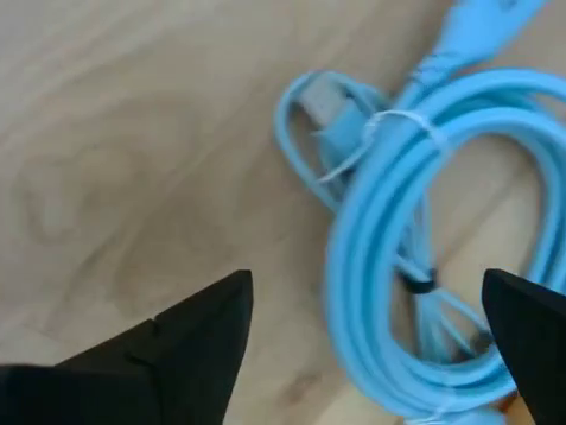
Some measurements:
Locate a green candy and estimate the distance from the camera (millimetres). I can't see the green candy here.
